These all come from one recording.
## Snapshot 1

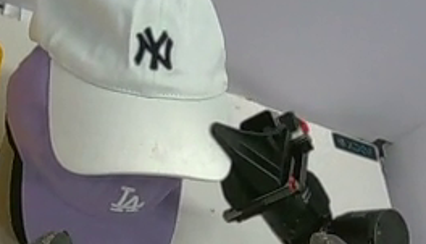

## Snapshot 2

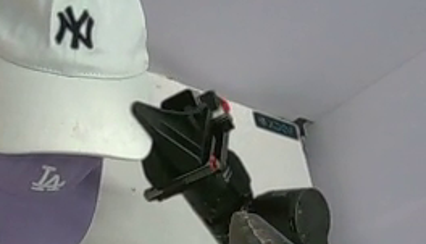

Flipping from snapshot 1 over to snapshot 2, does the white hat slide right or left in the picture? Left.
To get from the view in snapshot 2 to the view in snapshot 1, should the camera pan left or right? Left.
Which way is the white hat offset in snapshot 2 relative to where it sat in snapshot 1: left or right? Left.
